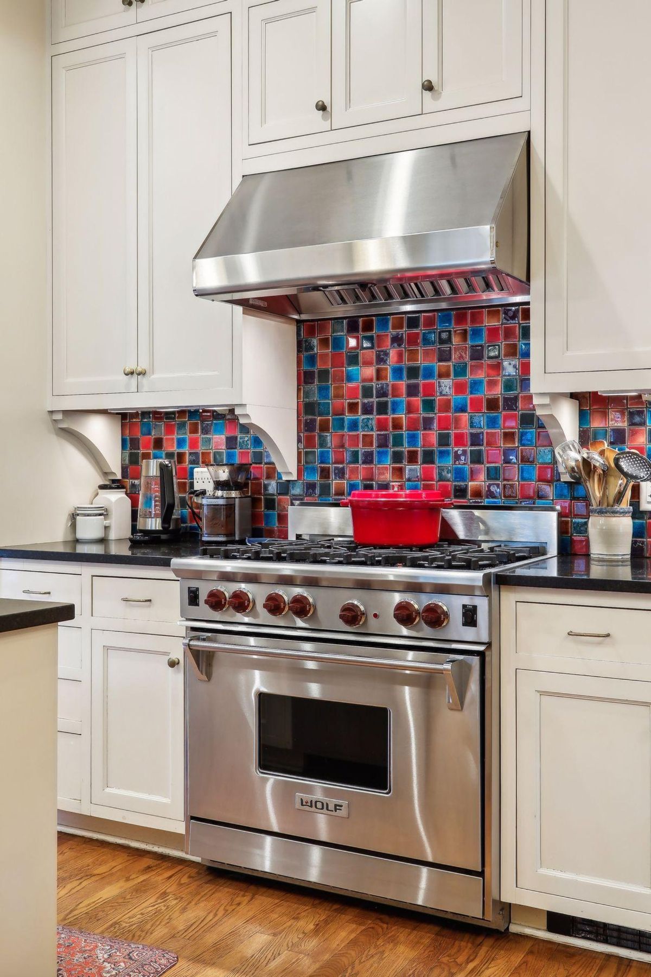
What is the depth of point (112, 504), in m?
3.34
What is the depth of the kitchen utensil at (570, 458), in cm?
246.3
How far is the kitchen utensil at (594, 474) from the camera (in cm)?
245.7
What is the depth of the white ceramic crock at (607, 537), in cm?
244.7
